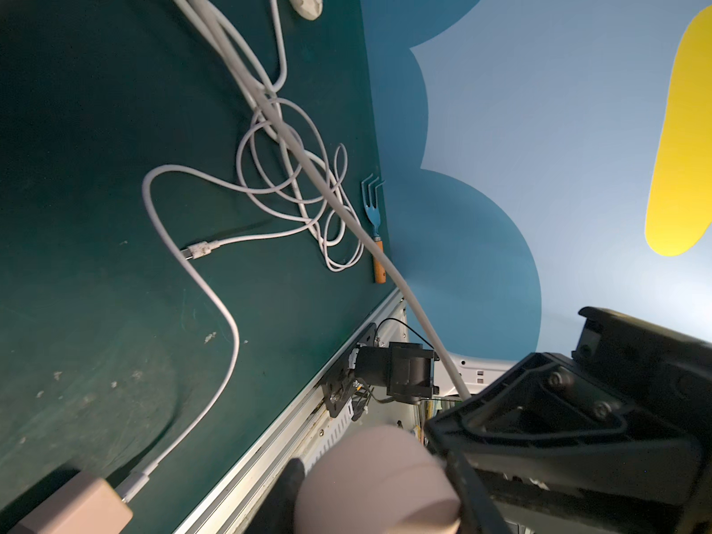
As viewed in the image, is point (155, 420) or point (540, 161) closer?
point (155, 420)

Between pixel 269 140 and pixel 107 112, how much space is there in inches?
6.09

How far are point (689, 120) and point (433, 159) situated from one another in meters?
0.410

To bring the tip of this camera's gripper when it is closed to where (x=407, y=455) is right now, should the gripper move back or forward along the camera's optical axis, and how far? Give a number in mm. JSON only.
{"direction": "back", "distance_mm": 17}

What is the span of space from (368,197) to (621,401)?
0.520 m

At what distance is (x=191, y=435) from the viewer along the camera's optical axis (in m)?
0.259

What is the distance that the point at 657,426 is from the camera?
0.106 m

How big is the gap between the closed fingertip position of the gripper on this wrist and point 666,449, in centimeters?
10.5

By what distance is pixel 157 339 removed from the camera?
0.239m

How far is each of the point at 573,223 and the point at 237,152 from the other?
600 millimetres

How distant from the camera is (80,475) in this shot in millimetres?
191

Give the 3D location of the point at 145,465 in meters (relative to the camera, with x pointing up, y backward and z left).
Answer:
(-0.141, -0.226, 0.159)

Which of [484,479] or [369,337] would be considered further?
[369,337]

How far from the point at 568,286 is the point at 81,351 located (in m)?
0.735

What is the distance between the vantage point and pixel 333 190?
1.541ft

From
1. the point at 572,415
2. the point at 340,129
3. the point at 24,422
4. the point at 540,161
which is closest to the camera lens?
the point at 572,415

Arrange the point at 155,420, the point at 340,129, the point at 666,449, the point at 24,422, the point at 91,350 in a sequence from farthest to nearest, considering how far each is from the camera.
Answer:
the point at 340,129, the point at 155,420, the point at 91,350, the point at 24,422, the point at 666,449

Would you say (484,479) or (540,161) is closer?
(484,479)

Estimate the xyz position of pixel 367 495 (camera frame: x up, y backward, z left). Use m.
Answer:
(-0.049, -0.065, -0.003)

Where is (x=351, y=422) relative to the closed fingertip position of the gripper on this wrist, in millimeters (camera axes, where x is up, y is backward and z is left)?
(-201, -422, 12)

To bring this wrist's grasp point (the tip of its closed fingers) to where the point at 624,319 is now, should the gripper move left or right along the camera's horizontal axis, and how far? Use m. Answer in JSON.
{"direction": "right", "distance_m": 0.122}

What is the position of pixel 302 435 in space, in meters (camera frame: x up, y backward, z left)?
(-0.213, -0.393, 0.071)

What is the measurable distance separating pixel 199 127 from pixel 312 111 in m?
0.193

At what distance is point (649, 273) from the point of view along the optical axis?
20.79 inches

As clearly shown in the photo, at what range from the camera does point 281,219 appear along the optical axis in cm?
36.8

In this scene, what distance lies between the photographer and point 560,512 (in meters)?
0.096

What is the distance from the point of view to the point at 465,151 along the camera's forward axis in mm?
627
